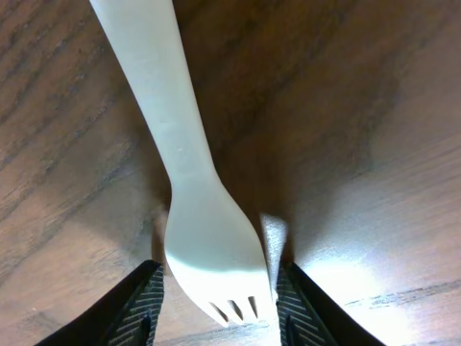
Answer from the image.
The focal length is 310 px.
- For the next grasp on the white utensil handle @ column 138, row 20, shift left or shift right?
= left
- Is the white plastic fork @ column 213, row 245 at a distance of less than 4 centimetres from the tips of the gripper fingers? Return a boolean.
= true
